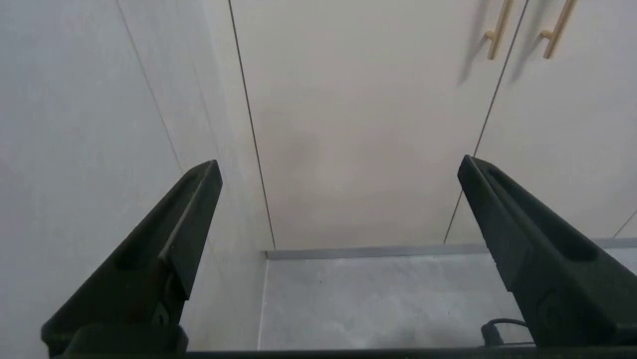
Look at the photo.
the spot at pixel 150,198 camera range (centimetres): 27.3
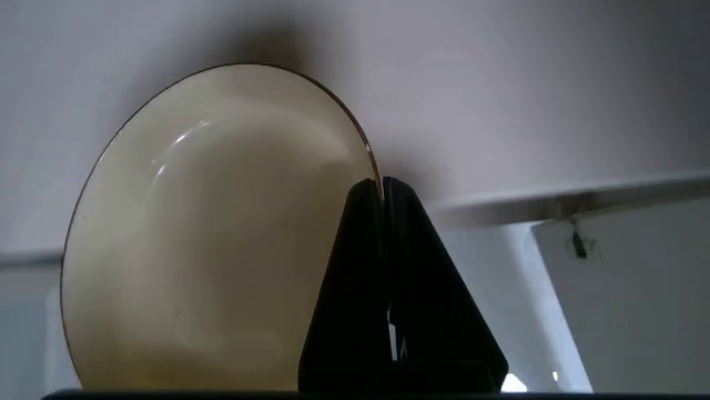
the spot at pixel 596,292 camera range (centimetres): 32.2
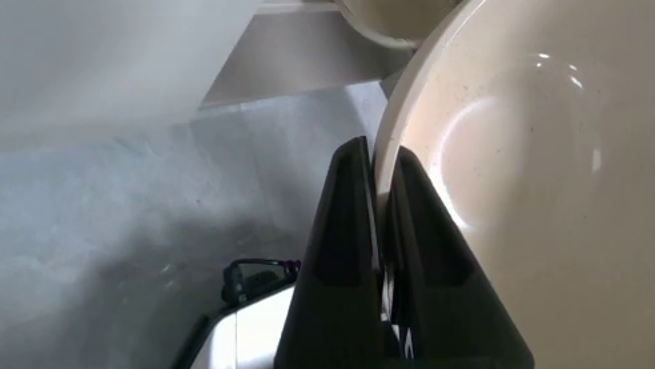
the spot at pixel 467,75 camera range (centimetres): 13.7
